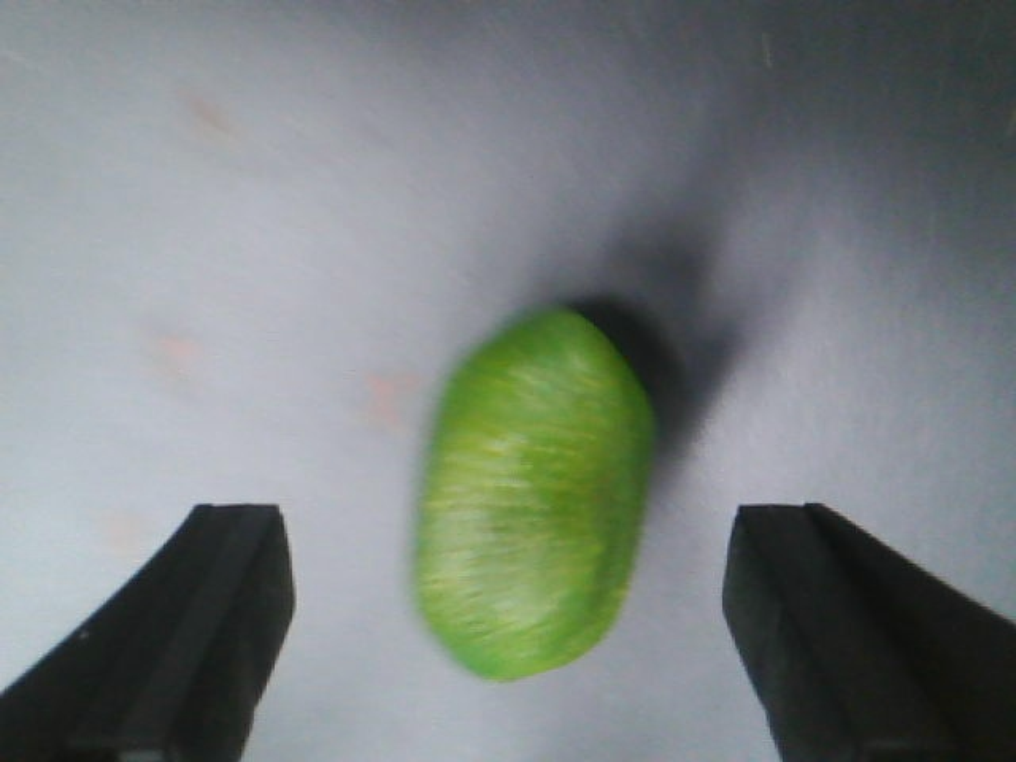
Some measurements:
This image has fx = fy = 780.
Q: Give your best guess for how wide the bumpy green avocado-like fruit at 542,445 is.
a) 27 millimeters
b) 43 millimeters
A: b
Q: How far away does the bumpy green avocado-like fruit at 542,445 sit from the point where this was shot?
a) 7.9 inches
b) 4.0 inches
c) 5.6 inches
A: c
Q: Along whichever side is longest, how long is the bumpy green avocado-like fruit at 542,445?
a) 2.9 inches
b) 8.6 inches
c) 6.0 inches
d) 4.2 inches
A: a
